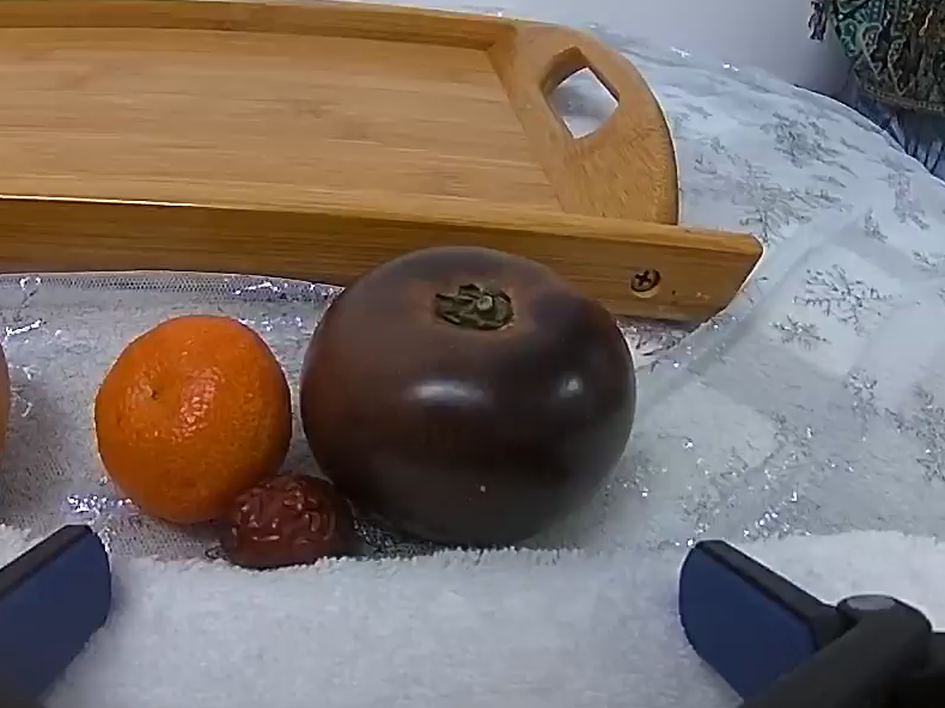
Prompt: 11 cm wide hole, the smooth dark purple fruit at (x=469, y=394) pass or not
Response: Yes

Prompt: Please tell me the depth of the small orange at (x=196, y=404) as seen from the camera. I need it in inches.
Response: Looks like 6.2 in.

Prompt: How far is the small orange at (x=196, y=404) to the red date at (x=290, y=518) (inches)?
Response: About 1.1 in.

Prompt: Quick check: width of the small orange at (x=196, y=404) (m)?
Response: About 0.038 m, judging by the image.

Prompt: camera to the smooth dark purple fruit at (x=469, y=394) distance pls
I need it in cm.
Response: 14.9 cm, roughly.

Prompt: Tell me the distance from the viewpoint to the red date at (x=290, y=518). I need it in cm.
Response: The camera is 15.2 cm from the red date at (x=290, y=518).

